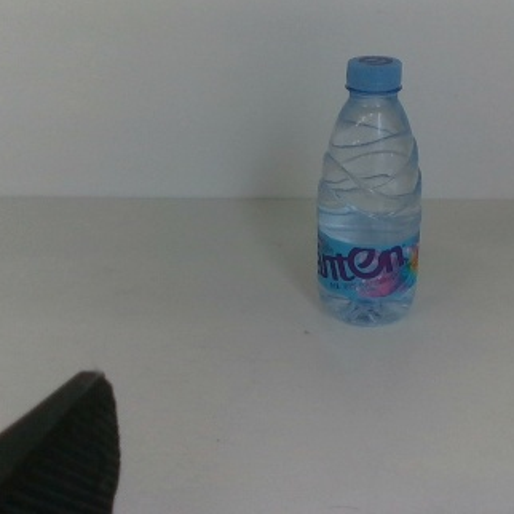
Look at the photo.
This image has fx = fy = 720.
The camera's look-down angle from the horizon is 27°.
